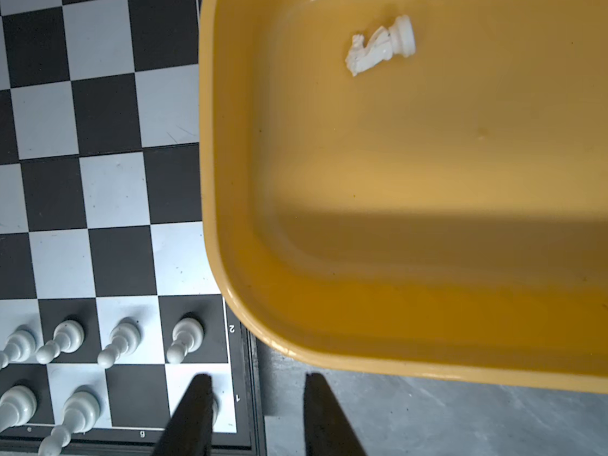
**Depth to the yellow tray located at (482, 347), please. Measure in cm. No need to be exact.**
15 centimeters

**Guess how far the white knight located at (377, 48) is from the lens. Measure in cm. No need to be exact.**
17 centimeters

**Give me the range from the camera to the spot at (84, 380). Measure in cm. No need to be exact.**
20 centimeters

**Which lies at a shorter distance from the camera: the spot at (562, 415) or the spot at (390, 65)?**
the spot at (390, 65)

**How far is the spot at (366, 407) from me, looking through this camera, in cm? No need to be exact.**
22 centimeters

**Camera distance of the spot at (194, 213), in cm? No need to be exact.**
18 centimeters

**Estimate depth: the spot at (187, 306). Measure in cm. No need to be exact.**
19 centimeters

